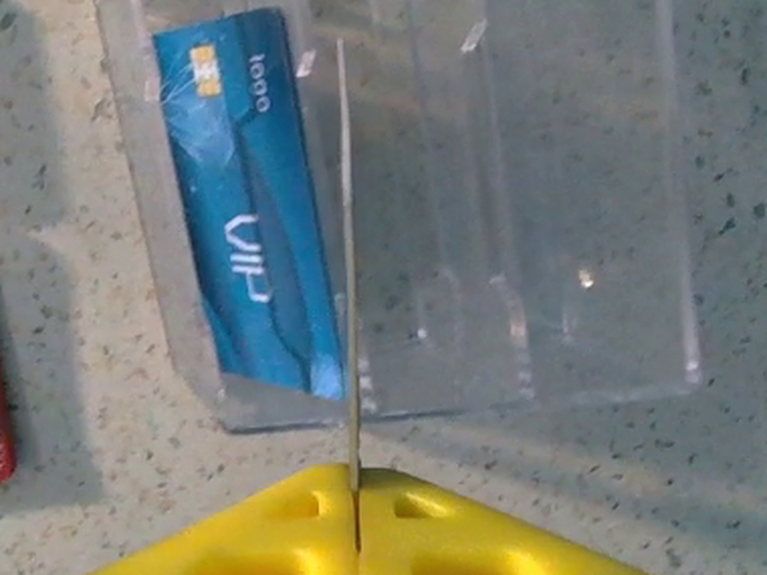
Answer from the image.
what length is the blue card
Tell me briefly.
It measures roughly 8.5cm.
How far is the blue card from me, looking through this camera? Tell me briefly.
That's 17.5cm.
